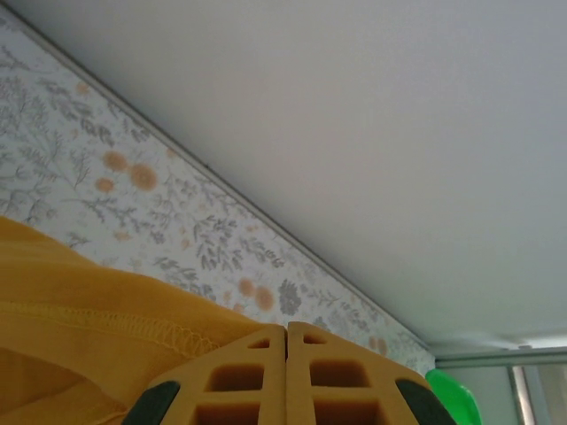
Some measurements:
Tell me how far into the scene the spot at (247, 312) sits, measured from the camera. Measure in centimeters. About 53.2 centimeters.
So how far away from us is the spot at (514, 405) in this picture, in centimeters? About 87.2 centimeters.
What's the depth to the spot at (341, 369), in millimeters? About 72 millimeters.
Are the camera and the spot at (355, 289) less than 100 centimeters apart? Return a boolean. True
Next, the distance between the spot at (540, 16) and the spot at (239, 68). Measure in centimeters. About 33.4 centimeters.
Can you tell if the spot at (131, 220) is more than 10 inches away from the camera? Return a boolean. True
